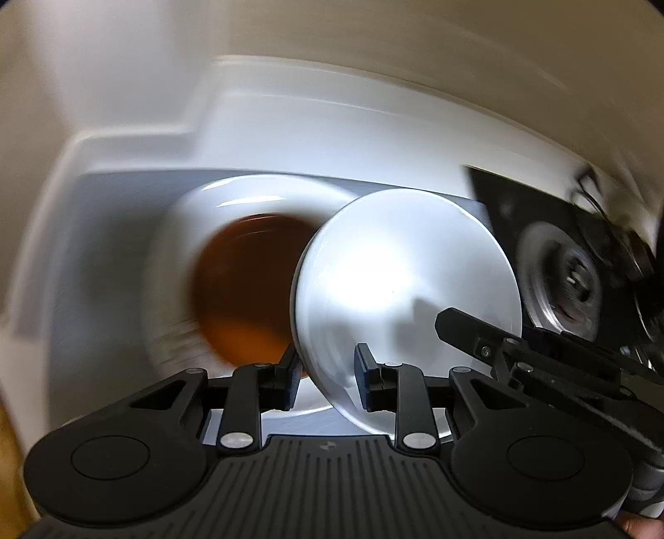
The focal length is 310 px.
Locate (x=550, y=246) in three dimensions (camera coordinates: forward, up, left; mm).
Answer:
(368, 46, -323)

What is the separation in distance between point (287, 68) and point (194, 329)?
1.102 ft

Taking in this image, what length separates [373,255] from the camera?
159mm

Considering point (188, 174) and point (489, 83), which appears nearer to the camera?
point (188, 174)

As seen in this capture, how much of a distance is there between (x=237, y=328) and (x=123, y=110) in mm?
251

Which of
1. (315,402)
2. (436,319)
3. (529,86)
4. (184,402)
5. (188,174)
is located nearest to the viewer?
(184,402)

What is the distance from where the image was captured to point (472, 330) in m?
0.14

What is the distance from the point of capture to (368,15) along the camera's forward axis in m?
0.27

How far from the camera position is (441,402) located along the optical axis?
0.304ft

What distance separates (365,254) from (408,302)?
4.1 cm

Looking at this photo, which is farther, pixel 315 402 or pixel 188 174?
pixel 188 174

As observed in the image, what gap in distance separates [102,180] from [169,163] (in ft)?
0.27

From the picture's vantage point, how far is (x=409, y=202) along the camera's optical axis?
0.15m

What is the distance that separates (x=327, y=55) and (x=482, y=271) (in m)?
0.34

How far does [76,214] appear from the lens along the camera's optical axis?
0.810 feet

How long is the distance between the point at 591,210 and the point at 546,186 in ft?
0.51

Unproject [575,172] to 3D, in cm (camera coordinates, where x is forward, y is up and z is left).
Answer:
(46.3, 21.9, -51.0)

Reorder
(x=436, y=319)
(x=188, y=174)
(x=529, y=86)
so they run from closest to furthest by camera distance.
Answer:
1. (x=436, y=319)
2. (x=188, y=174)
3. (x=529, y=86)

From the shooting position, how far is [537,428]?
0.06 metres

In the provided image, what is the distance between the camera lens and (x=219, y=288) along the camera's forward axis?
25.3cm

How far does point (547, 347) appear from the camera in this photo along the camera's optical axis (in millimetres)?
146

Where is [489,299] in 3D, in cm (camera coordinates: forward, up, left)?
(16.0, -1.2, -9.2)

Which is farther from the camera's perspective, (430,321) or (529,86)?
(529,86)
